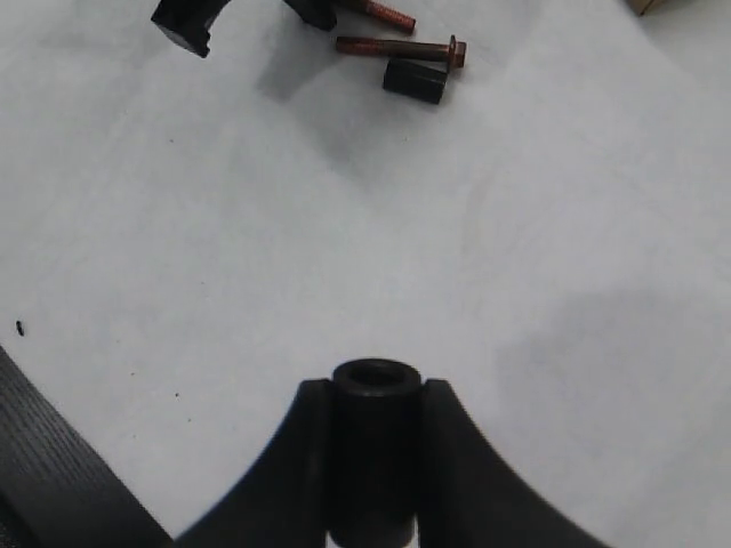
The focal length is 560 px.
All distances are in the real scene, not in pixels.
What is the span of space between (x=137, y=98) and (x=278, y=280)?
0.126 m

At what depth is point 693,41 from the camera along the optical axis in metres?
0.330

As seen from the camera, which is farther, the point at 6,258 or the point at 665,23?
the point at 665,23

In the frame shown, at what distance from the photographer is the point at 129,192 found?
0.987 feet

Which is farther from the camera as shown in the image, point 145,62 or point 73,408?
point 145,62

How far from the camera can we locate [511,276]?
304mm

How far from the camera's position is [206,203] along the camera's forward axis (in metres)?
0.302

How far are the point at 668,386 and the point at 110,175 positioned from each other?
0.315m

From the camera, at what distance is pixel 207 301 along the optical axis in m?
0.294

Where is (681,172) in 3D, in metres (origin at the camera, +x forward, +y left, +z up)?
(0.318, -0.171, 0.044)

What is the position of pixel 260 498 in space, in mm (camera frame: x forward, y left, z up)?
(77, 15, -33)

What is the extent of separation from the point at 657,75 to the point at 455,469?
315mm

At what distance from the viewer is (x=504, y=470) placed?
8.3 cm

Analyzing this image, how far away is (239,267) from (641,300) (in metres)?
0.215

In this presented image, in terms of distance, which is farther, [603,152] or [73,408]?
[603,152]

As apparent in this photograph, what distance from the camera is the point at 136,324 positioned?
290 mm

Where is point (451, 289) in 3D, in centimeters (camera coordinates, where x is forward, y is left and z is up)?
(30.1, -4.1, -2.0)

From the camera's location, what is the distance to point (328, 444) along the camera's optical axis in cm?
9.3

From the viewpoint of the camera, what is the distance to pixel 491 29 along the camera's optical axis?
326 mm

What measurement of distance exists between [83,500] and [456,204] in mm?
238

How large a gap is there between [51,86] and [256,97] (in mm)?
109
